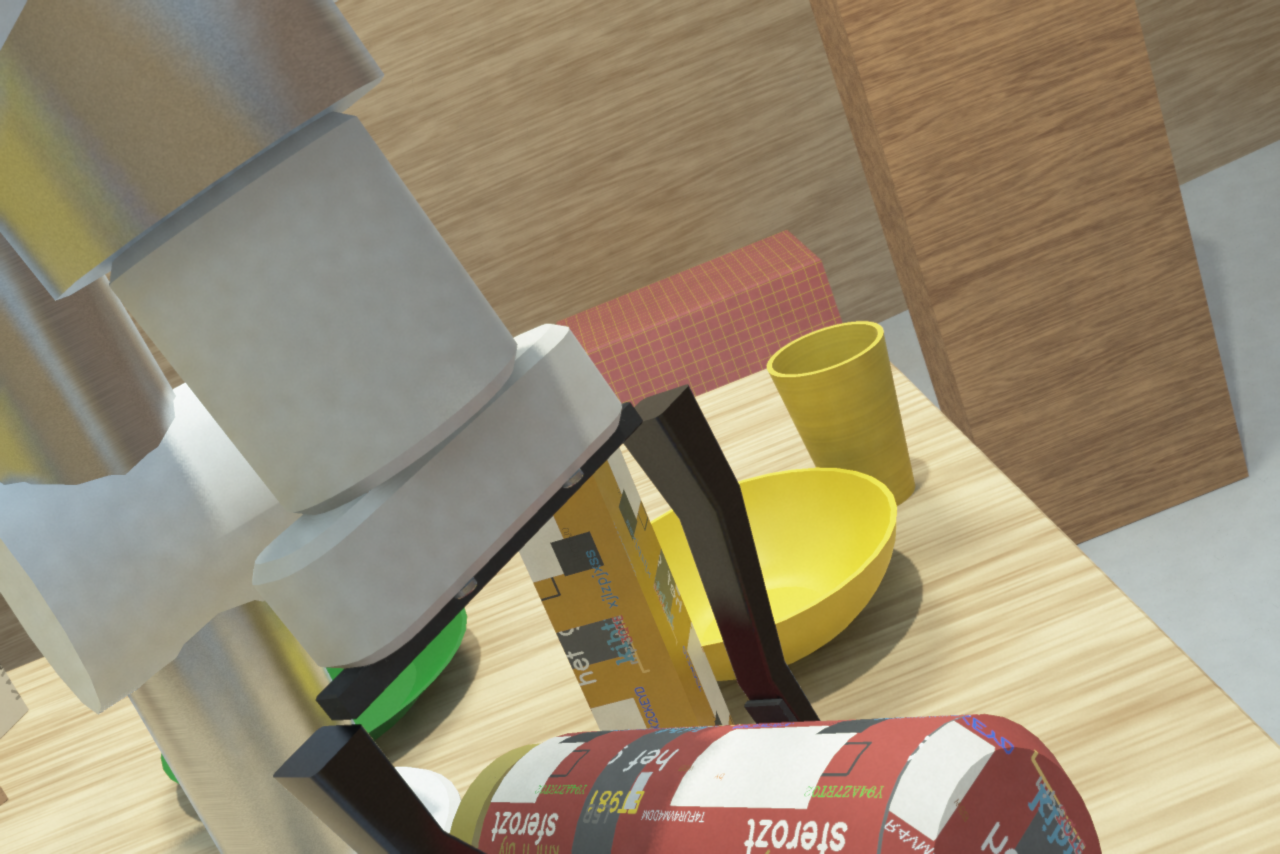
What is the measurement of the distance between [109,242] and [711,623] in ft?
1.76

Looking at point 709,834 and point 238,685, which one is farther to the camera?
point 238,685

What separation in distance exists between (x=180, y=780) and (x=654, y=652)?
0.20 m

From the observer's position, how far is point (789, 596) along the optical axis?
28.63 inches

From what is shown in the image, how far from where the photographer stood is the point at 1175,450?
2382mm

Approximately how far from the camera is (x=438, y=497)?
10.10 inches

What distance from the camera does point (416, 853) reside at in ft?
0.82

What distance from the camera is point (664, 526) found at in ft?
2.51

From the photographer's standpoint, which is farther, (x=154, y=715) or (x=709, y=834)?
(x=154, y=715)

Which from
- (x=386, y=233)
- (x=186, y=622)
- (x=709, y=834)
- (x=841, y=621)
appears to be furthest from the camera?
(x=841, y=621)

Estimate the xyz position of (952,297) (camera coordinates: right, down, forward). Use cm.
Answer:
(49.9, -20.7, 224.9)

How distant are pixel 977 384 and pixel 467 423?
83.53 inches

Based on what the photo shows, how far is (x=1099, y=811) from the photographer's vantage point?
512 mm

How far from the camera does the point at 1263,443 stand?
2.50m

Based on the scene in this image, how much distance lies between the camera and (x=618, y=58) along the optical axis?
11.221 ft

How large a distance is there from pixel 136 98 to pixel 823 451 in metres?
0.58

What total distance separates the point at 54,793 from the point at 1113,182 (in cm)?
185.8

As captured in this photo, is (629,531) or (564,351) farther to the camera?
(629,531)

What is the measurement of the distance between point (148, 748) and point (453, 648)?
22.5 cm

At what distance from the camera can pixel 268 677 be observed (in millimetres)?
550

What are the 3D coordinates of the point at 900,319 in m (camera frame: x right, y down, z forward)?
(0.691, -0.285, 3.740)

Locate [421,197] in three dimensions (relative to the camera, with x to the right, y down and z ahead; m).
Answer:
(-0.526, -0.553, 3.394)

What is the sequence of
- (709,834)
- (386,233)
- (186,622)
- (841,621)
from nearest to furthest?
1. (386,233)
2. (709,834)
3. (186,622)
4. (841,621)
